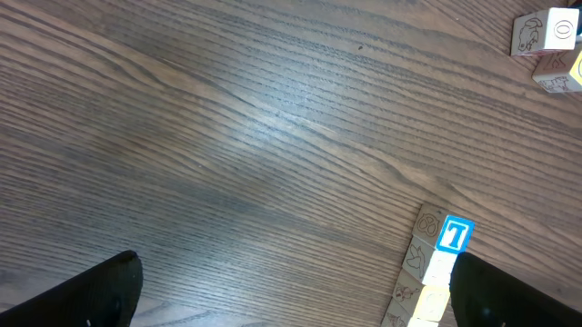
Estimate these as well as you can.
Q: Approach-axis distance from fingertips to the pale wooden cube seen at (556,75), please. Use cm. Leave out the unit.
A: 18.4
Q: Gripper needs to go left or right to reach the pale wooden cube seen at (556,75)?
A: right
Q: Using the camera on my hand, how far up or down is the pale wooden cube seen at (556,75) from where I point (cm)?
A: up 3.1
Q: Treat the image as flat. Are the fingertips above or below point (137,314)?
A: above
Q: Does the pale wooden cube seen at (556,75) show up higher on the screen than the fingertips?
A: yes
